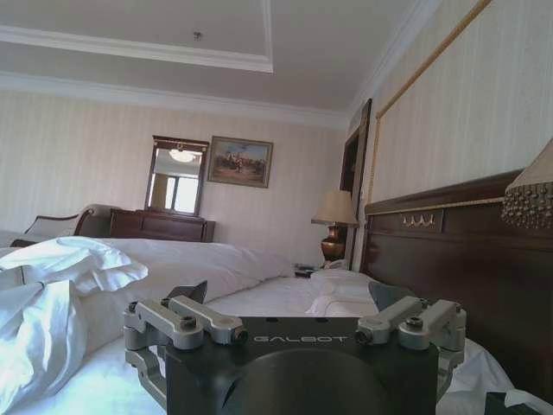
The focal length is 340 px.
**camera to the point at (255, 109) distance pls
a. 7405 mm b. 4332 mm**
b

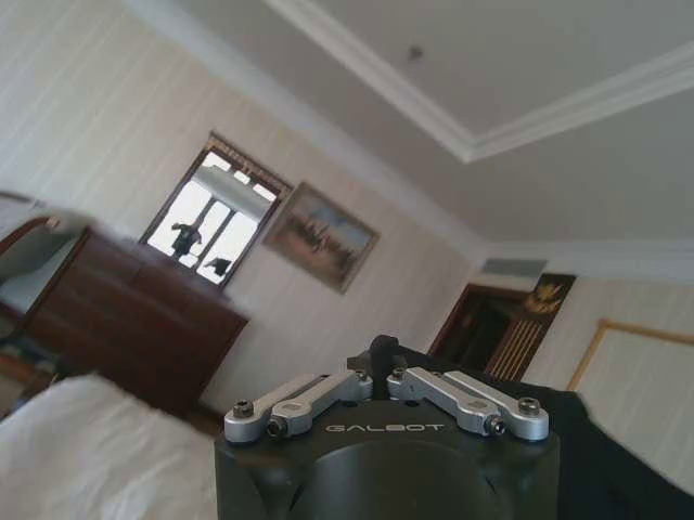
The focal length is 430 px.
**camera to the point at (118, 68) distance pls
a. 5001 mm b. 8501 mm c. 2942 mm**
c

